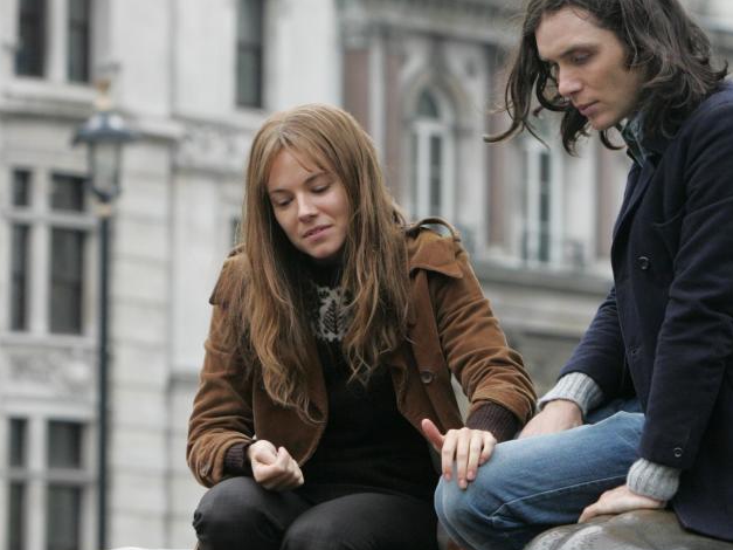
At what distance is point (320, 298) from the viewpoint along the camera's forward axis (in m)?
11.1

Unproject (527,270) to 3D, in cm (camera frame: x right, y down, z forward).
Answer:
(235, -6, 7918)

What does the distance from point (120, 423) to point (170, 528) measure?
155 centimetres

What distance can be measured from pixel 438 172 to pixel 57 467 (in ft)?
42.1

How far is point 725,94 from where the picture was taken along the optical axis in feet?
32.3

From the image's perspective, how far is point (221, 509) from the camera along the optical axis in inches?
425

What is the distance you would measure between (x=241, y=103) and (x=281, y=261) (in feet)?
208

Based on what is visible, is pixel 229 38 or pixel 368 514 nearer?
pixel 368 514

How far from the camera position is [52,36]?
6925 centimetres

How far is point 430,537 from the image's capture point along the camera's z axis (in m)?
11.1

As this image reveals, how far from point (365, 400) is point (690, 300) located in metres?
1.67

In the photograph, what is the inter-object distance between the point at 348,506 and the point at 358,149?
727mm

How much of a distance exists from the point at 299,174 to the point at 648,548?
5.90ft

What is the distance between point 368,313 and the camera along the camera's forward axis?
35.6 ft

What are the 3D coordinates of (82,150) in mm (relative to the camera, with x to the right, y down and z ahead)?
(-3609, -1581, 69116)

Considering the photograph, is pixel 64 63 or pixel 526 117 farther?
pixel 64 63

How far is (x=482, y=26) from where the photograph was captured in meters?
78.9

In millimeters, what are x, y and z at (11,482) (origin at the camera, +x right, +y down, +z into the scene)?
(-4347, 2538, 66530)

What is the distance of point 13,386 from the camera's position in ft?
219

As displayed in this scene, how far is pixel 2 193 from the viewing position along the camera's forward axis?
2639 inches
